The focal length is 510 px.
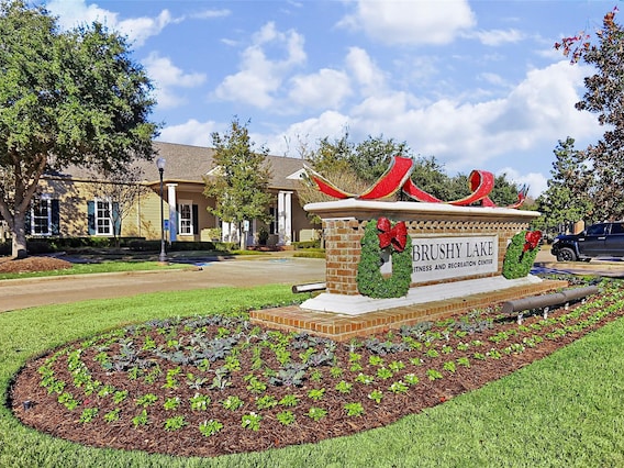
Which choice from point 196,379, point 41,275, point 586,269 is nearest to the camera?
point 196,379

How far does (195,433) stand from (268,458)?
63 centimetres

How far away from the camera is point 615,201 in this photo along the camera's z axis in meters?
11.2

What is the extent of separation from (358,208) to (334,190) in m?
0.86

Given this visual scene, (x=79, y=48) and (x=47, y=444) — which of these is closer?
(x=47, y=444)

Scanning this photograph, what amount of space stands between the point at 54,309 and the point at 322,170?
21.0m

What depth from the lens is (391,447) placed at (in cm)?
322

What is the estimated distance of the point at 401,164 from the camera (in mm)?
7085

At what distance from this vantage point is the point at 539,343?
5.87 m

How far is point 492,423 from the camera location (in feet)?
11.7

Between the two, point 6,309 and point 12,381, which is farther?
point 6,309

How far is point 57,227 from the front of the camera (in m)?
25.6

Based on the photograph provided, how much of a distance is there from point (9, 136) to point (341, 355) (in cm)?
1292

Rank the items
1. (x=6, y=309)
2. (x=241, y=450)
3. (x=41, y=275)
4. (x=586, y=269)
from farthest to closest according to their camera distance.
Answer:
(x=586, y=269)
(x=41, y=275)
(x=6, y=309)
(x=241, y=450)

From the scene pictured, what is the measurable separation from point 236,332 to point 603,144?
952cm

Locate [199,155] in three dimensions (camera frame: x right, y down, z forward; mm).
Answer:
(-6804, -4750, 31169)

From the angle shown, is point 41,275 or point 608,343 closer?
point 608,343

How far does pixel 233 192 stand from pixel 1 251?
418 inches

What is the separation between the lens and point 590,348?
5.63 m

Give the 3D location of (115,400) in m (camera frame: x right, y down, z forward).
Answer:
(-1.52, 1.29, 4.00)

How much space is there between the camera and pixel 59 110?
1431 centimetres

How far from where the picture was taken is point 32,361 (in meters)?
5.56

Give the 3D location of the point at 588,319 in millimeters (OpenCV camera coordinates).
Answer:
(3998, 1232, 7362)
